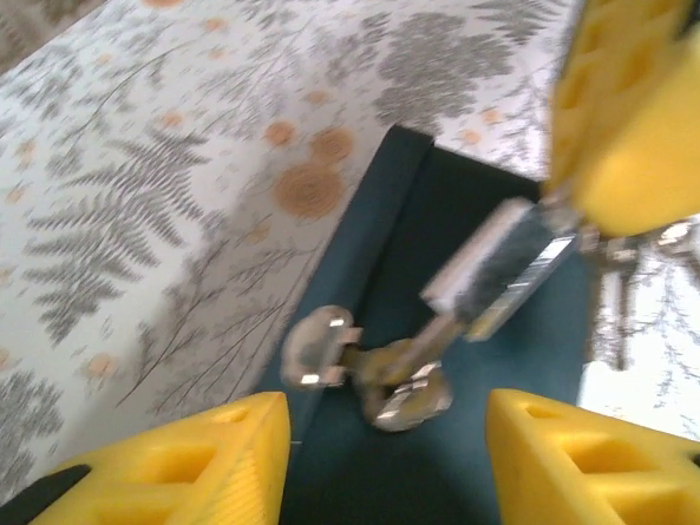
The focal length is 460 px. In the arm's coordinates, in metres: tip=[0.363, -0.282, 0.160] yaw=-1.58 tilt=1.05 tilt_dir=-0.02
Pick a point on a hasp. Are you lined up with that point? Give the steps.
Hasp: at (383, 363)
Spot straight below the gripper: (390, 422)
Gap right in the image ≈ -0.001 m
Gap up in the image ≈ 0.012 m
Image right, in the arm's axes = (cos(yaw), sin(yaw)) = (cos(-1.58), sin(-1.58)) = (-0.009, -1.000)
Image up, in the arm's axes = (-sin(yaw), cos(yaw)) = (1.000, -0.009)
Move = gap right × image right + gap up × image up = -0.001 × (-0.009, -1.000) + 0.012 × (1.000, -0.009) = (0.012, 0.001) m
Target = tip + move = (0.363, -0.282) + (0.012, 0.001) = (0.375, -0.281) m
Length of the move = √(0.012² + 0.001²) = 0.012 m
Lined up (within 0.02 m)? 0.012 < 0.02, so yes
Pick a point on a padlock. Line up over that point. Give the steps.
Padlock: at (502, 268)
Spot straight below the gripper: (390, 422)
Gap right in the image ≈ 0.021 m
Gap up in the image ≈ 0.020 m
Image right, in the arm's axes = (cos(yaw), sin(yaw)) = (cos(-1.58), sin(-1.58)) = (-0.009, -1.000)
Image up, in the arm's axes = (-sin(yaw), cos(yaw)) = (1.000, -0.009)
Move = gap right × image right + gap up × image up = 0.021 × (-0.009, -1.000) + 0.020 × (1.000, -0.009) = (0.020, -0.021) m
Target = tip + move = (0.363, -0.282) + (0.020, -0.021) = (0.383, -0.303) m
Length of the move = √(0.020² + (-0.021)²) = 0.029 m
Lined up to begin with (within 0.02 m)? 0.029 ≥ 0.02, so no
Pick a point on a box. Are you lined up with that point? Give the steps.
Box: at (472, 454)
Spot straight below the gripper: (390, 422)
Gap right in the image ≈ 0.020 m
Gap up in the image ≈ -0.005 m
Image right, in the arm's axes = (cos(yaw), sin(yaw)) = (cos(-1.58), sin(-1.58)) = (-0.009, -1.000)
Image up, in the arm's axes = (-sin(yaw), cos(yaw)) = (1.000, -0.009)
Move = gap right × image right + gap up × image up = 0.020 × (-0.009, -1.000) + (-0.005) × (1.000, -0.009) = (-0.005, -0.020) m
Target = tip + move = (0.363, -0.282) + (-0.005, -0.020) = (0.358, -0.302) m
Length of the move = √((-0.005)² + (-0.020)²) = 0.021 m
Lined up (within 0.02 m)? 0.021 ≥ 0.02, so no
